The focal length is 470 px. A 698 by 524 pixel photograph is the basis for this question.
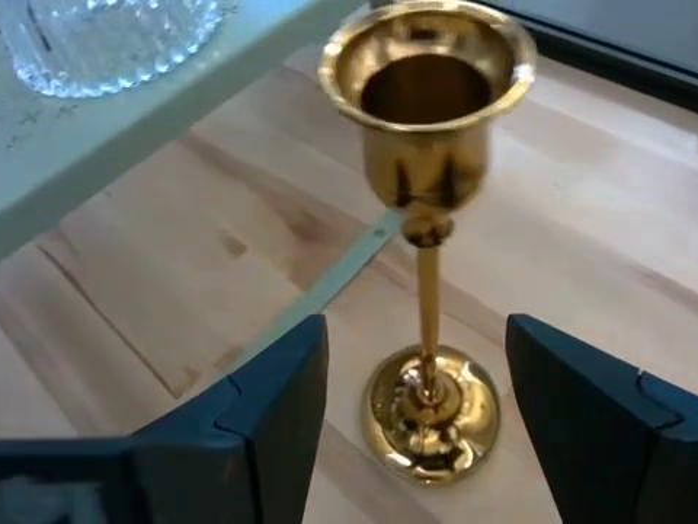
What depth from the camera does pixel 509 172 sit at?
309 mm

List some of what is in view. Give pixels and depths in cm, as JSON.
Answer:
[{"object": "gold candle stick holder", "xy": [426, 173], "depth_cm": 7.9}]

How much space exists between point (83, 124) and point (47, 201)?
2.6 centimetres

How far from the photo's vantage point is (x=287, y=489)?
0.075 m

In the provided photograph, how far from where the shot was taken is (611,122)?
1.050 ft

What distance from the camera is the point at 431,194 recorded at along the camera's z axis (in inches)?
3.29

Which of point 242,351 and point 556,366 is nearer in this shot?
point 556,366

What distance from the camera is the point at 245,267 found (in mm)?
297

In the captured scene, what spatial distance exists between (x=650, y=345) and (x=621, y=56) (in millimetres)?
228

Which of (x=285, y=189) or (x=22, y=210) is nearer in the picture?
(x=22, y=210)

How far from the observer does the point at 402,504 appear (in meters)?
0.214

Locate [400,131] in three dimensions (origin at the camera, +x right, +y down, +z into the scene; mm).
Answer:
(8, -20, 72)

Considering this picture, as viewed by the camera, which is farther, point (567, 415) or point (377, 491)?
point (377, 491)

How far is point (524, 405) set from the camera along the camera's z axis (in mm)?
95

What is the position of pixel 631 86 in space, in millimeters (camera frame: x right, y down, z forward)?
(211, -131, 336)

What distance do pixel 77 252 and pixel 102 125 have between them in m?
0.213

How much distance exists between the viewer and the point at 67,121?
0.146m

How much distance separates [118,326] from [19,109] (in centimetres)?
16.2
